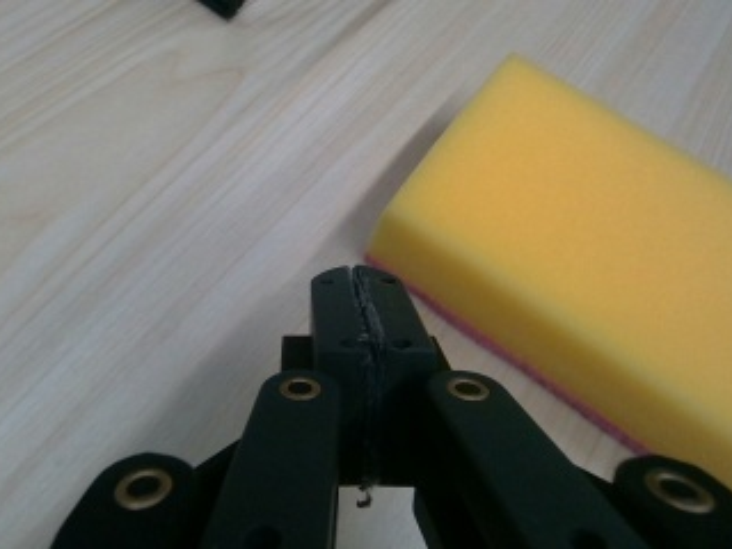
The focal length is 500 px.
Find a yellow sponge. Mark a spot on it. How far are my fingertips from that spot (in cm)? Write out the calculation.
Where the fingertips would meet: pixel (351, 307), depth ≈ 11.4 cm
Yellow sponge: pixel (582, 245), depth ≈ 12.0 cm
Forward = object depth − fingertip depth = 12.0 − 11.4 = 0.6 cm
Right of the fingertips ≈ 5.7 cm
Down from the fingertips ≈ -1.4 cm
Total distance = √(forward² + right² + down²) = √(0.6² + 5.7² + (-1.4)²) = 5.9 cm
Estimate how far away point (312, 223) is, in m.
0.149
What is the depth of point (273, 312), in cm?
13.6
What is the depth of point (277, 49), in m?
0.176
